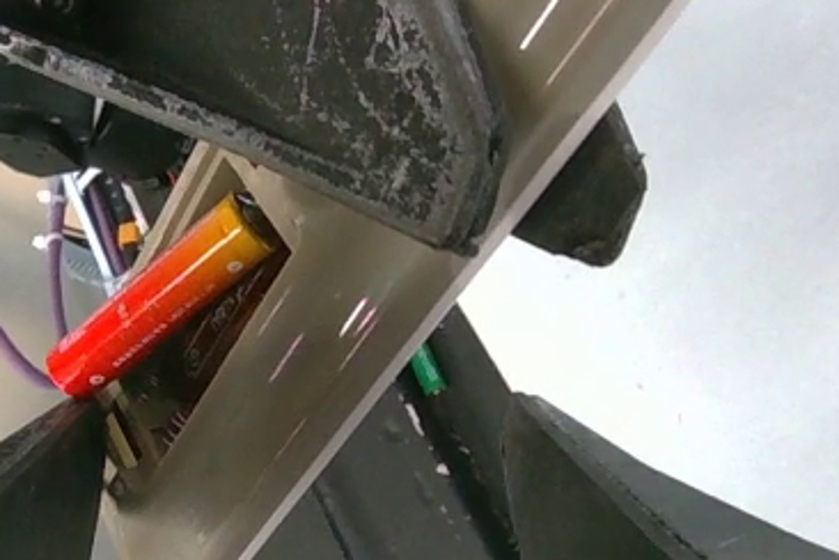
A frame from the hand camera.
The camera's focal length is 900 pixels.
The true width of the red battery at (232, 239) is 0.01 m.
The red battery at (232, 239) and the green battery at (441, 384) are 0.27 m apart.
